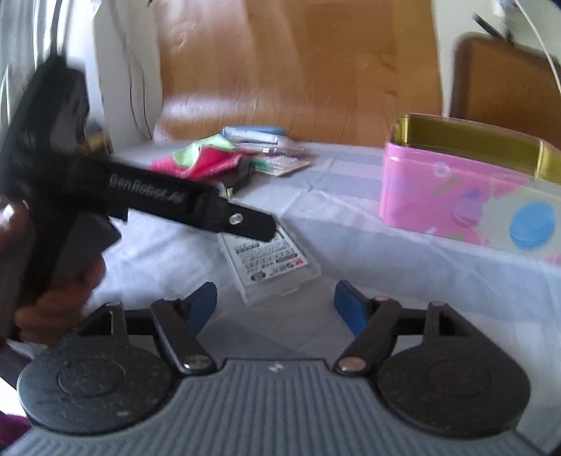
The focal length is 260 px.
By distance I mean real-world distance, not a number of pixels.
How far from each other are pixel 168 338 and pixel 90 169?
0.077m

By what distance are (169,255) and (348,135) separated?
0.434 meters

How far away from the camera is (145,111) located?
735 mm

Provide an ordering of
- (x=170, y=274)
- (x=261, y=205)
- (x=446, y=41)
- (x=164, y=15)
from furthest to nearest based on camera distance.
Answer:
1. (x=164, y=15)
2. (x=446, y=41)
3. (x=261, y=205)
4. (x=170, y=274)

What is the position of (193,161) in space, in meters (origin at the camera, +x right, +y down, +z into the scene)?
(-0.115, -0.089, 0.346)

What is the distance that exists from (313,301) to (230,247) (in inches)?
3.31

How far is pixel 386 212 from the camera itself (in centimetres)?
20.2

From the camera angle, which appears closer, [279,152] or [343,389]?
[343,389]

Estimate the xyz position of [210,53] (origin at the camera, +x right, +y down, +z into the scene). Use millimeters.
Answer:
(-164, -433, 542)

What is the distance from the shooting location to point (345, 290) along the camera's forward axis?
4.67 inches

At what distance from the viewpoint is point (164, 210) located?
103 mm

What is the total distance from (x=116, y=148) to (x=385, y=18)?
0.825 meters

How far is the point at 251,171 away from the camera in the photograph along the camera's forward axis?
1.067 ft

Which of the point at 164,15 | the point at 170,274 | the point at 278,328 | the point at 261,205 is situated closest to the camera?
the point at 278,328

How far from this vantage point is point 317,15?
1.278ft

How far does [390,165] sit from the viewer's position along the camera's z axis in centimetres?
18.3

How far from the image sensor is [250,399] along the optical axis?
0.045 meters

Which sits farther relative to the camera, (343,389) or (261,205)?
(261,205)

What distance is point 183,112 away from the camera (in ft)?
2.151

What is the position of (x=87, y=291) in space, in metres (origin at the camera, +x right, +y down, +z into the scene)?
(-0.119, 0.041, 0.130)

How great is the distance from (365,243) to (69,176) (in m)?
0.190

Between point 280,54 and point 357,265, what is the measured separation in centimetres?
50.1

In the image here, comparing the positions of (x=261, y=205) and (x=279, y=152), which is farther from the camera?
(x=279, y=152)
